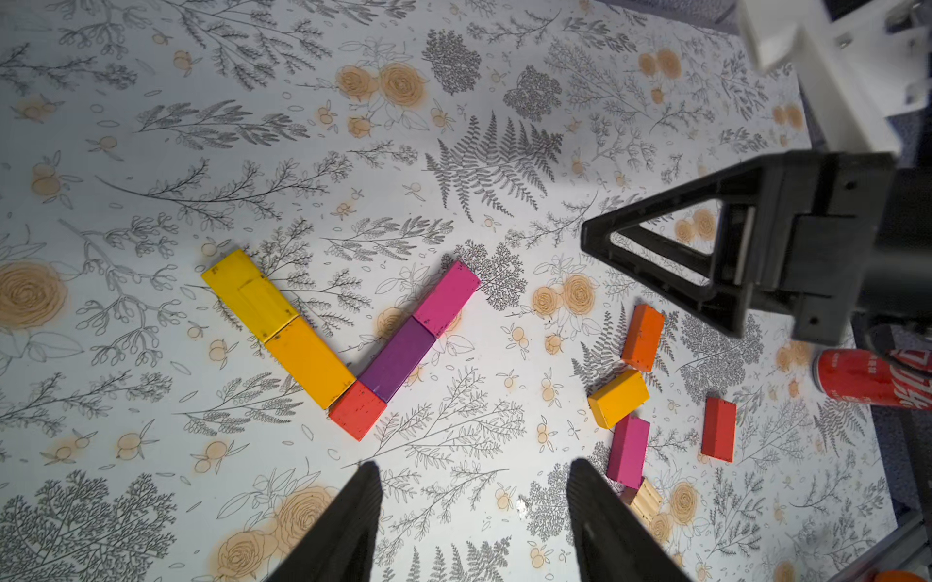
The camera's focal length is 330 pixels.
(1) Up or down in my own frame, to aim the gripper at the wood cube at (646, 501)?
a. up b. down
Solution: b. down
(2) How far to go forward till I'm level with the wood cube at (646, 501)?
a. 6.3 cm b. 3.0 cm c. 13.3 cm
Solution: c. 13.3 cm
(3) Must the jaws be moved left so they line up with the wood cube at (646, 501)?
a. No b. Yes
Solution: a. No
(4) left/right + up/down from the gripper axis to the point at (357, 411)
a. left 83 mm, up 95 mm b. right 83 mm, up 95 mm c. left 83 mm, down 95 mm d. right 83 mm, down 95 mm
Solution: c. left 83 mm, down 95 mm
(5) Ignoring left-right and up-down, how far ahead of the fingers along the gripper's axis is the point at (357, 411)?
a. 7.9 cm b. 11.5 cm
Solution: b. 11.5 cm
